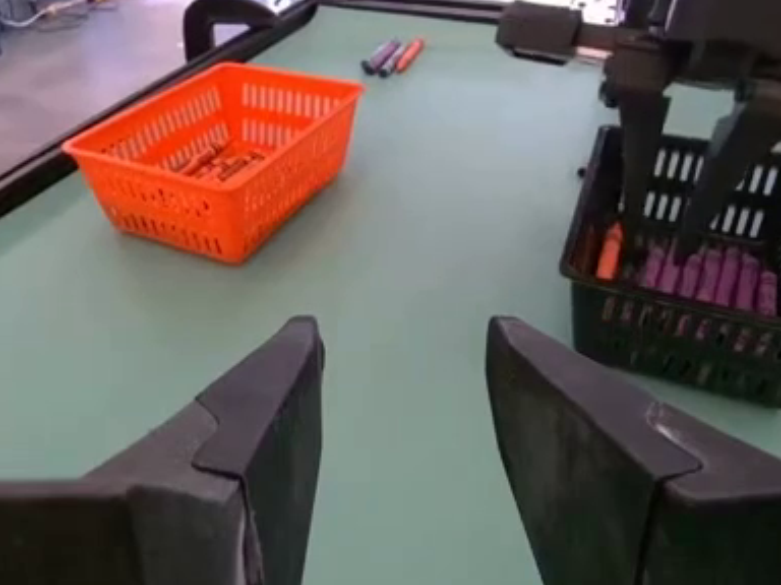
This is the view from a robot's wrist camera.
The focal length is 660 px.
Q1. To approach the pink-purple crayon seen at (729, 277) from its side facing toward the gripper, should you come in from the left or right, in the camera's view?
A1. Left.

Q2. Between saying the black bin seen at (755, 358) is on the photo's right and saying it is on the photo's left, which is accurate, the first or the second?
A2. The first.

